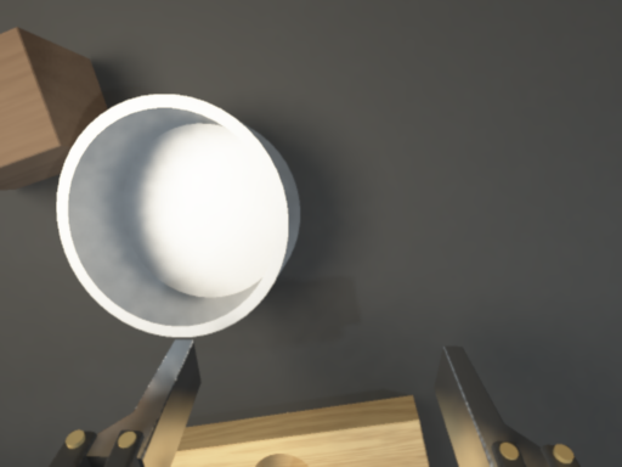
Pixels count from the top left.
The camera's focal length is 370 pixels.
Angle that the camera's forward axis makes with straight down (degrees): 11
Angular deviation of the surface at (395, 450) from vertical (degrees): 90
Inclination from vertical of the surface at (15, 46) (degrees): 89
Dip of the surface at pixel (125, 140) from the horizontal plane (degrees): 88
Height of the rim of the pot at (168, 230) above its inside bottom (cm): 3.7
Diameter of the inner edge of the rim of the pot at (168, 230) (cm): 9.5
